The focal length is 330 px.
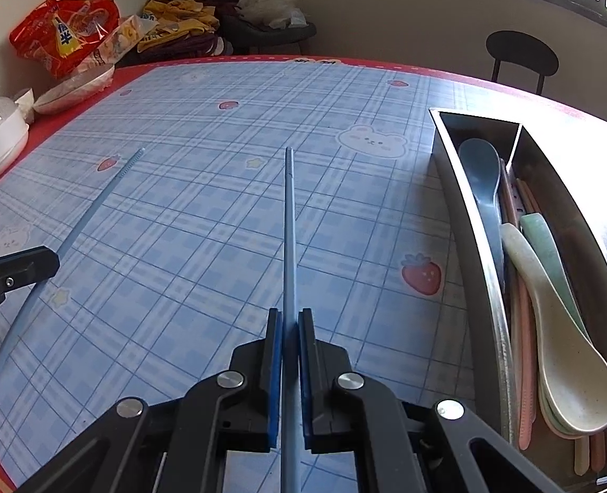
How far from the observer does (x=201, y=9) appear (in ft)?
2.634

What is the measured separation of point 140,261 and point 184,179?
9.2 cm

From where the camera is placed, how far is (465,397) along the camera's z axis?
13.0cm

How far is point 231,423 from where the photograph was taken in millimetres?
69

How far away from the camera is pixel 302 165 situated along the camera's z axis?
0.263m

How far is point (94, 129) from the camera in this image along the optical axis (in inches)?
14.85

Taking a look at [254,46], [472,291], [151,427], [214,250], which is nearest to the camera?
[151,427]

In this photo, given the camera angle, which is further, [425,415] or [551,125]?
[551,125]

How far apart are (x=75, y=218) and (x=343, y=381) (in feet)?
0.900

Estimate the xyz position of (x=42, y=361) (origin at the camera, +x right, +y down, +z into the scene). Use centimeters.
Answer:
(-16.5, 7.6, 14.8)

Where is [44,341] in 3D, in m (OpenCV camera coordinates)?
(-0.170, 0.066, 0.158)

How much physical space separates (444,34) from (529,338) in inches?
45.35

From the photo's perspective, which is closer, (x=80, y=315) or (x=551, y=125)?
(x=80, y=315)

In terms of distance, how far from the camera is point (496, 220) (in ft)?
0.583

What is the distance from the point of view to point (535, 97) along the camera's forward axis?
0.370 m

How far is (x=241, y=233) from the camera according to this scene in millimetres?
214

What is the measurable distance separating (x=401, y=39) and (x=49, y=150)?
1124 millimetres

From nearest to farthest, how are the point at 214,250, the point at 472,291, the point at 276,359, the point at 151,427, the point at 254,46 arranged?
1. the point at 151,427
2. the point at 276,359
3. the point at 472,291
4. the point at 214,250
5. the point at 254,46

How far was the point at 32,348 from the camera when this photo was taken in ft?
0.503

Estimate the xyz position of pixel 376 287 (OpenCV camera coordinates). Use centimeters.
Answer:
(4.1, 2.3, 17.8)

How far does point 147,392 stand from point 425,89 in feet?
1.427

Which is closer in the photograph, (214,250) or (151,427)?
(151,427)

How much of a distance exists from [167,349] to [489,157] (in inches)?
10.42
